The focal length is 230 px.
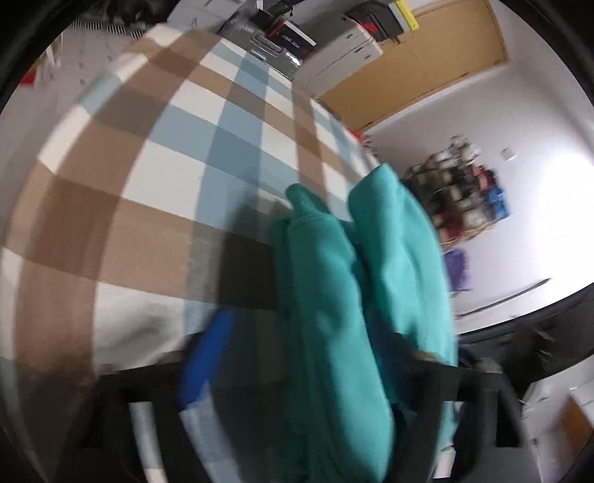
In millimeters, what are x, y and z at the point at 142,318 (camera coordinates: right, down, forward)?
(-82, 35, 97)

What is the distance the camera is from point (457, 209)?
1162 millimetres

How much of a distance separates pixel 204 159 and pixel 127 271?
0.10m

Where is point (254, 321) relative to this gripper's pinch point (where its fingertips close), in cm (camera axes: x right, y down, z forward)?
(-3.1, 1.3, 2.0)

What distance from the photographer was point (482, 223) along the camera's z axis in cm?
107.1

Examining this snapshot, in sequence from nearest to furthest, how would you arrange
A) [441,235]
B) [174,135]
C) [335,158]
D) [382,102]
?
[174,135], [335,158], [441,235], [382,102]

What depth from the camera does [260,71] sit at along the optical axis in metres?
0.28

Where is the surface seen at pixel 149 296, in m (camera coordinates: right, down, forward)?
(-0.081, 0.023, 0.103)

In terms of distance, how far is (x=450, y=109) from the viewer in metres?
1.42

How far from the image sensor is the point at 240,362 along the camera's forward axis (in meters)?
0.13

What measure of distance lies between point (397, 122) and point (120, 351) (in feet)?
7.86

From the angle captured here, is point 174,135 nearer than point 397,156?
Yes

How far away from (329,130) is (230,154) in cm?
27.7

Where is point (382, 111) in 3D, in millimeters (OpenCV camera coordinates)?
(794, -1351, 1784)

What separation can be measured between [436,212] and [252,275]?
1478 mm

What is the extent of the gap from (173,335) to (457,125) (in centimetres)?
220.3

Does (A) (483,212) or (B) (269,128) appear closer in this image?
(B) (269,128)

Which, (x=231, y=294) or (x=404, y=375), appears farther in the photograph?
(x=231, y=294)

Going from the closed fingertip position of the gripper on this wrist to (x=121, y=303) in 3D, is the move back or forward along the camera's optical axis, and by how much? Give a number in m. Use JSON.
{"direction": "back", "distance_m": 0.041}

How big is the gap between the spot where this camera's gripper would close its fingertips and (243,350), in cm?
4.7

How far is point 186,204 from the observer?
0.14m

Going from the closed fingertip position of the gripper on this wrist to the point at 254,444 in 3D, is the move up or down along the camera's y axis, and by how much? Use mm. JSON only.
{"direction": "down", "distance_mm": 95}

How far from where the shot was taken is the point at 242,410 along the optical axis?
11.9 cm

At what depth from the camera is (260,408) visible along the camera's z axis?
12.8 cm

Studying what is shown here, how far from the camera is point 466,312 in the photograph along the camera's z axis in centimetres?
118.2

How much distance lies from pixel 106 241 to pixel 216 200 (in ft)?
0.28

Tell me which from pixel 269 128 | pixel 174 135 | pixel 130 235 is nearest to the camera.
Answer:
pixel 130 235
